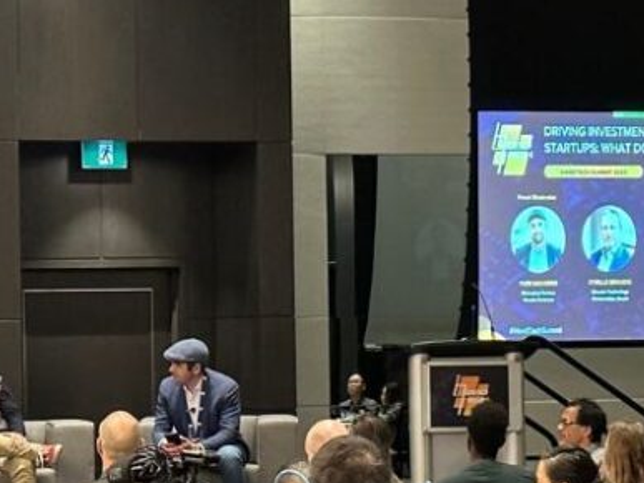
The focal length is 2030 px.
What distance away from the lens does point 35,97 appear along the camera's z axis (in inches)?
556

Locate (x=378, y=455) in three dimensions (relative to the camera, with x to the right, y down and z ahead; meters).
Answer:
(0.13, 0.49, 4.70)

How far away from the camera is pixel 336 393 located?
15273 mm

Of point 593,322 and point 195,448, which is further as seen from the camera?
point 593,322

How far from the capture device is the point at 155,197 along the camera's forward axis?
15.0 m

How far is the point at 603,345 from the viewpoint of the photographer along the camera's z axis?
620 inches

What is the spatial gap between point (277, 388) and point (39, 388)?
1.75 metres

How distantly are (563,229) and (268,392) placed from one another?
2687 mm

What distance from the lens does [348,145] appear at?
51.8 feet

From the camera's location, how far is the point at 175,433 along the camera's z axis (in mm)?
12198

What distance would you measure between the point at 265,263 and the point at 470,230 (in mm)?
1711

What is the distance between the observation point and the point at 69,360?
14.9 metres

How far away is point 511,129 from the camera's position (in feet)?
51.1

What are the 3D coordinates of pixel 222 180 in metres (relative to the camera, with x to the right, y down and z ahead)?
(-0.75, -0.46, 15.22)

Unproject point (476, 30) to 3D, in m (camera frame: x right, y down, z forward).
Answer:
(1.18, -1.61, 15.69)

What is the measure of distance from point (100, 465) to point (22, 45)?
3.00 metres

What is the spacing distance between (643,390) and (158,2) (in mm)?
5217

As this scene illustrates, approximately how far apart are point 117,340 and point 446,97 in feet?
10.9

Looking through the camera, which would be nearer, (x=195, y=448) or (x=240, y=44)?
(x=195, y=448)

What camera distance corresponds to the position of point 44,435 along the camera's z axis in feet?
44.0
